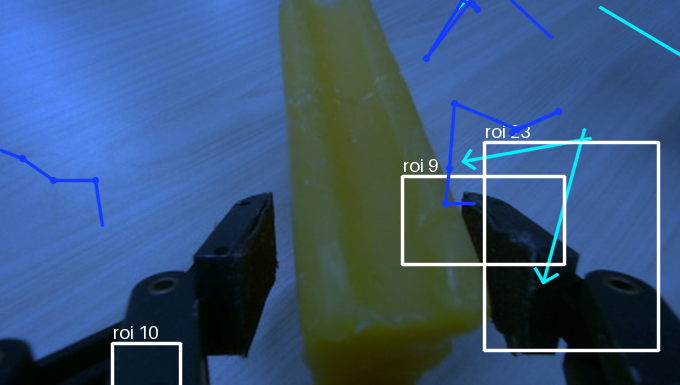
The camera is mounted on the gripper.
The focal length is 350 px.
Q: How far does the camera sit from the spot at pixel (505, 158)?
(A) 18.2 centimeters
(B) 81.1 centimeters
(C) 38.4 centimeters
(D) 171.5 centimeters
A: (A)
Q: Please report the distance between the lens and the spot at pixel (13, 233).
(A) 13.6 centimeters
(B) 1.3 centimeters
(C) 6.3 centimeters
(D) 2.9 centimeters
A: (A)
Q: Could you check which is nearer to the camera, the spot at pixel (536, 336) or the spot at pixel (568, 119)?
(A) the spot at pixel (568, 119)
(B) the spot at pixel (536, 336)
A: (B)
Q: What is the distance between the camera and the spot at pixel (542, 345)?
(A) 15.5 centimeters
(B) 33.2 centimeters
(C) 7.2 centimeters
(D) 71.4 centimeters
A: (C)
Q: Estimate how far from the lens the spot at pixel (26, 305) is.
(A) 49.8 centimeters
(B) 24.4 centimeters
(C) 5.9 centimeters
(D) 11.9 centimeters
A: (D)
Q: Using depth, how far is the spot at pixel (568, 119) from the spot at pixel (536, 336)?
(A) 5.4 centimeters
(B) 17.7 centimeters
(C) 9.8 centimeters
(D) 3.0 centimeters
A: (B)
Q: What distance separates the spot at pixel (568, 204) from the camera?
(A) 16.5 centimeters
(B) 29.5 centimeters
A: (A)
